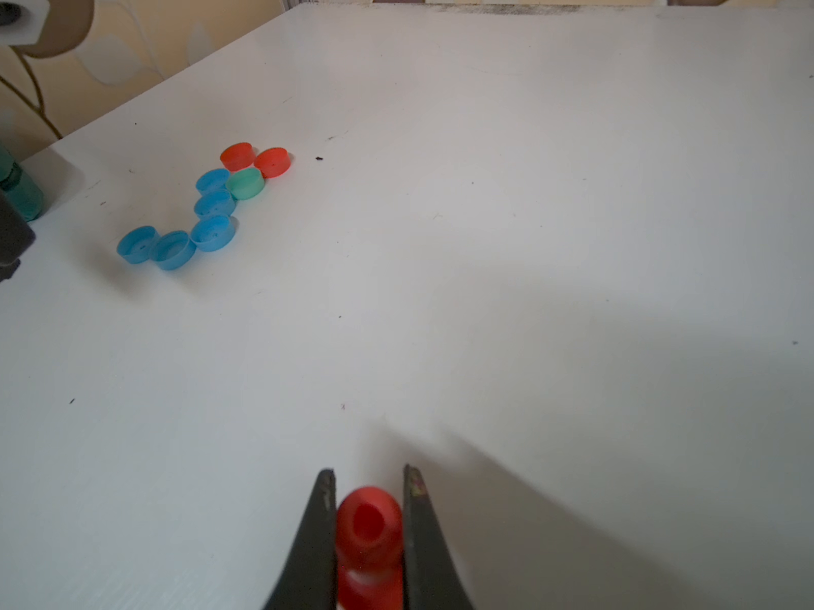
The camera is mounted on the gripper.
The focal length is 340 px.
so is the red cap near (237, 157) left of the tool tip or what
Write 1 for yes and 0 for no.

1

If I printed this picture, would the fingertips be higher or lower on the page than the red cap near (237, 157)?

Lower

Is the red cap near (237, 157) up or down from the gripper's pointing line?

Up

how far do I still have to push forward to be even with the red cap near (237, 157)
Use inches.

Around 9.1 inches

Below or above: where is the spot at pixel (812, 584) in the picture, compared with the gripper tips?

Below

